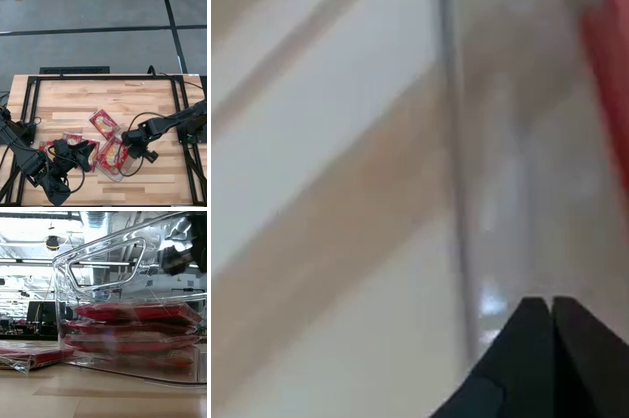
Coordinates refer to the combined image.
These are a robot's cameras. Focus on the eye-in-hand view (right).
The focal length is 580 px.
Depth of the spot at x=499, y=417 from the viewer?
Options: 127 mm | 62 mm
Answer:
62 mm
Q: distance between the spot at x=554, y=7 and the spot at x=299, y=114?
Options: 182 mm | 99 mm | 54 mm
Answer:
99 mm
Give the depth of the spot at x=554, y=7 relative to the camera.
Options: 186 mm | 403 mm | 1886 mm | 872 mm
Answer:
186 mm
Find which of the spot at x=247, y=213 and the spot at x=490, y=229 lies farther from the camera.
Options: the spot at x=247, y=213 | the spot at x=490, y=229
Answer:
the spot at x=247, y=213
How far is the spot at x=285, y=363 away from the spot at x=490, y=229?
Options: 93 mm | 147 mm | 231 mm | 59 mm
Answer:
93 mm
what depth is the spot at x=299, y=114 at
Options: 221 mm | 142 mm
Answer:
221 mm
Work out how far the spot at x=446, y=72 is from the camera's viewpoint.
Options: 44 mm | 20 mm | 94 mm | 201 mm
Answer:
201 mm
